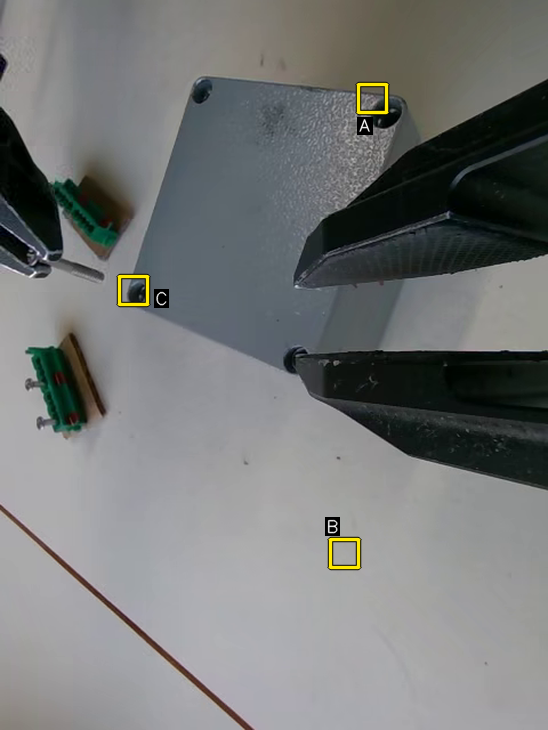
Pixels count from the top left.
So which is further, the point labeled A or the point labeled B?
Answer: the point labeled B
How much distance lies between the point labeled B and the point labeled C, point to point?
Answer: 4.8 inches
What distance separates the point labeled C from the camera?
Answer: 6.0 inches
